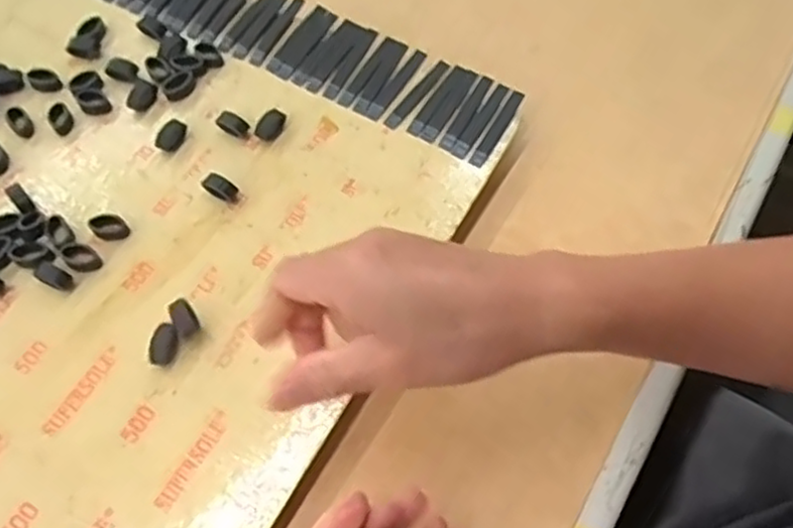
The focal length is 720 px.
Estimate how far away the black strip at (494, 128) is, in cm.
45.7
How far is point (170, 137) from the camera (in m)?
0.450
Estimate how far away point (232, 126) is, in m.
0.451
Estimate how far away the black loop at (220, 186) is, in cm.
43.4
